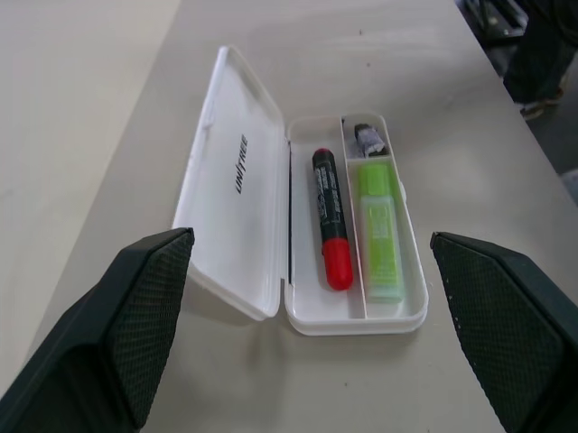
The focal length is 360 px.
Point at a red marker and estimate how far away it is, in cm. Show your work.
Pixel: (330, 216)
Opposite edges: (320, 221), (343, 218)
Span in the image = √((343 - 320)² + (221 - 218)²) = 23 px
Physical span ≈ 1.6 cm
Depth = focal length × physical span / span in the image = 360 × 1.6 / 23 = 25.0 cm
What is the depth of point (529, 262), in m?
0.072
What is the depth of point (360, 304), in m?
0.221
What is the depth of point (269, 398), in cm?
20.0
